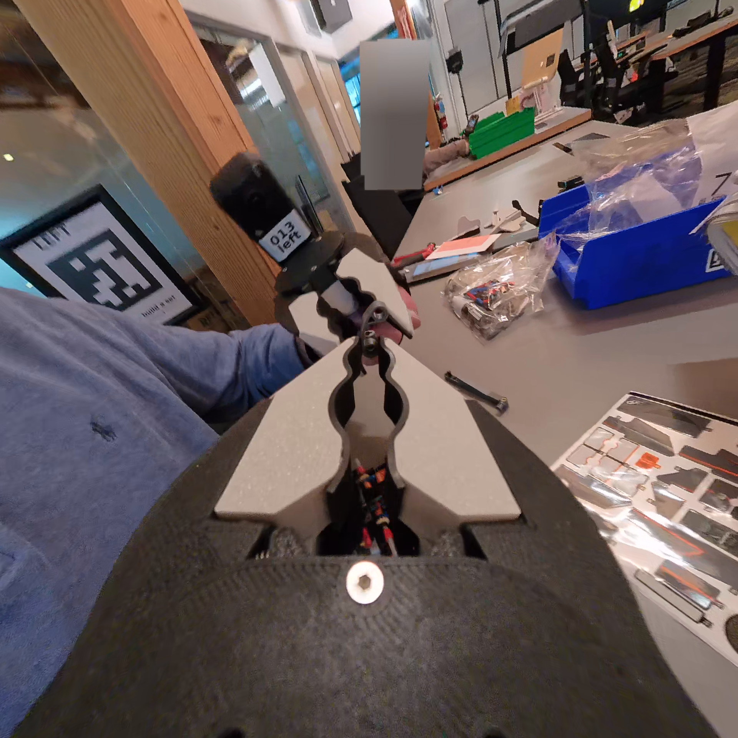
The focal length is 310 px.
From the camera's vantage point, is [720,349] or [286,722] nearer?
[286,722]

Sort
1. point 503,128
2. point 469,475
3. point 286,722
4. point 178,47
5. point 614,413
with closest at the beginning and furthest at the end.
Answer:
point 286,722
point 469,475
point 614,413
point 178,47
point 503,128

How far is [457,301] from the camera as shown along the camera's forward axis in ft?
1.77

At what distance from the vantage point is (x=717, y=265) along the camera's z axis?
0.35 metres

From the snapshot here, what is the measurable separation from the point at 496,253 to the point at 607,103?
14.169ft

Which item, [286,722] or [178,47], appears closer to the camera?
[286,722]

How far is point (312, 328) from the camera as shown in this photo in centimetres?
21.2

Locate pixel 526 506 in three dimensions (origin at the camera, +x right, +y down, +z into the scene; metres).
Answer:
(0.033, 0.029, 0.065)

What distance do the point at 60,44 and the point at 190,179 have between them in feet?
0.81

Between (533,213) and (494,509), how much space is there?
919mm

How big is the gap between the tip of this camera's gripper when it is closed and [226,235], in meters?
0.64

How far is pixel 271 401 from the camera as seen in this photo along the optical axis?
9.3 cm

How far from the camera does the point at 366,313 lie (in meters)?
0.18

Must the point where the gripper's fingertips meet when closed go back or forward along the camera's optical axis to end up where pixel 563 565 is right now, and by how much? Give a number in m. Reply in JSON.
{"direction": "back", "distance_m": 0.097}

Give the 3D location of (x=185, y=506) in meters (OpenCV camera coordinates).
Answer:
(-0.038, 0.029, 0.064)

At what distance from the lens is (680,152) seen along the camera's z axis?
1.043ft

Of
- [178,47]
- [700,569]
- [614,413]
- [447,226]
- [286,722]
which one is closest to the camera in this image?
[286,722]

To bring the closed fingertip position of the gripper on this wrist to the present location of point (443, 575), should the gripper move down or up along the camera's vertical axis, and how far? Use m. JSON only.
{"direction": "down", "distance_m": 0.048}

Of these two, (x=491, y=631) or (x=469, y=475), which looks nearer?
(x=491, y=631)

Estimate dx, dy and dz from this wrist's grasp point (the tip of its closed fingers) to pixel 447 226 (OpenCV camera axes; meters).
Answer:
(0.256, -0.448, 0.856)

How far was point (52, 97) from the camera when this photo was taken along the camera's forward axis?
7.535 feet

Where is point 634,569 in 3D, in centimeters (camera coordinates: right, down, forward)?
(17.6, 13.3, 20.5)

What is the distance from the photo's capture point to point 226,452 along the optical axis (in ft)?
0.25

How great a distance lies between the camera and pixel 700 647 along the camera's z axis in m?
0.17

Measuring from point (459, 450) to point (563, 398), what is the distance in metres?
0.31

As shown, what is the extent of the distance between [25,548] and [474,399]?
0.41 metres

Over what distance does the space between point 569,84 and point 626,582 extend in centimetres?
625.0
